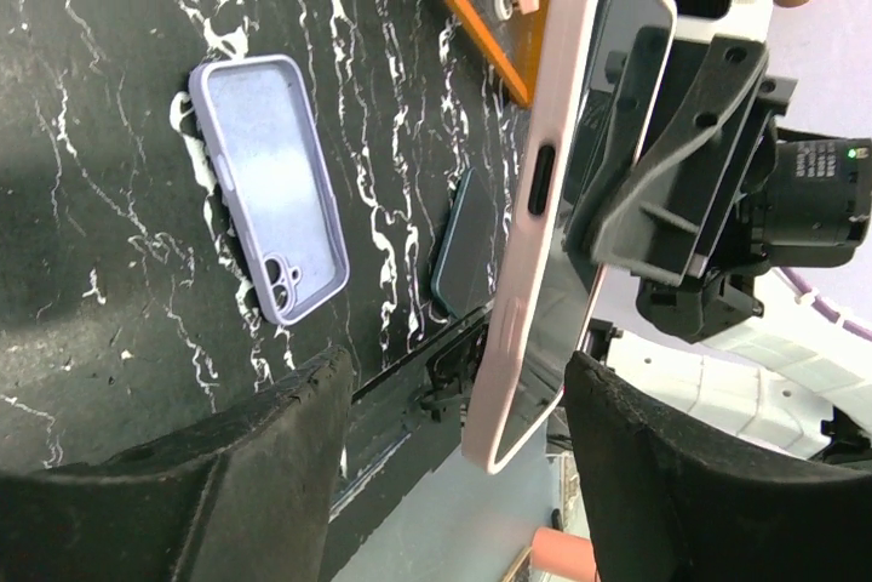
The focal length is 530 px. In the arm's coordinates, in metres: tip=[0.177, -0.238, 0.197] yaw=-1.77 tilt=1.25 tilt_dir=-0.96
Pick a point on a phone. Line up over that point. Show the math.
Phone: pixel (460, 279)
Spot straight below the gripper: (85, 313)
Error right in the picture ≈ 0.348 m
Error up in the picture ≈ -0.010 m (measured parallel to the ground, though from here the point appears above the landing spot)
Picture right, in the arm's axes = (cos(yaw), sin(yaw)) = (cos(-1.77), sin(-1.77)) = (-0.198, -0.980)
Picture up, in the arm's axes = (-sin(yaw), cos(yaw)) = (0.980, -0.198)
Move = error right × picture right + error up × picture up = 0.348 × (-0.198, -0.980) + (-0.010) × (0.980, -0.198) = (-0.079, -0.339) m
Target = tip + move = (0.177, -0.238) + (-0.079, -0.339) = (0.098, -0.577) m
Distance to move = √((-0.079)² + (-0.339)²) = 0.348 m
Lined up before moving (within 0.02 m)? 0.348 ≥ 0.02, so no
